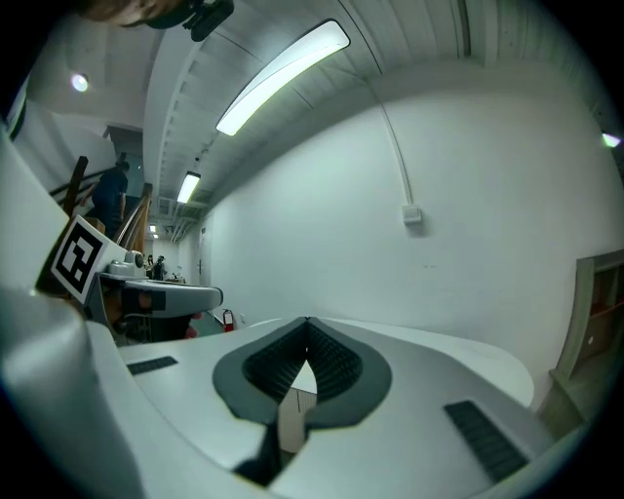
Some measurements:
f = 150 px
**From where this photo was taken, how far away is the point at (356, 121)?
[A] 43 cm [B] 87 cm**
B

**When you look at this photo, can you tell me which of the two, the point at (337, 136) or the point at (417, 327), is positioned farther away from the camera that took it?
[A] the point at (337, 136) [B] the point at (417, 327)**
A

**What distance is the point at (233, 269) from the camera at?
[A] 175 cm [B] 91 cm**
A

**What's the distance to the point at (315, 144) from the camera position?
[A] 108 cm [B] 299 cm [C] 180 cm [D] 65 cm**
A

